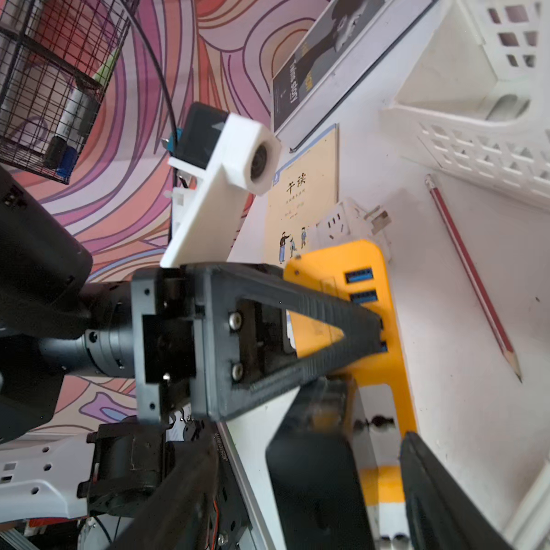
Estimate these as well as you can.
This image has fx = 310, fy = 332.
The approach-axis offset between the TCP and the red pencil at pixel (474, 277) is 6.0 inches.
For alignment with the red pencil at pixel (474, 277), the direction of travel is right.
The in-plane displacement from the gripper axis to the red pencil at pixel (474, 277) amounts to 5.0 inches right and 0.8 inches down.
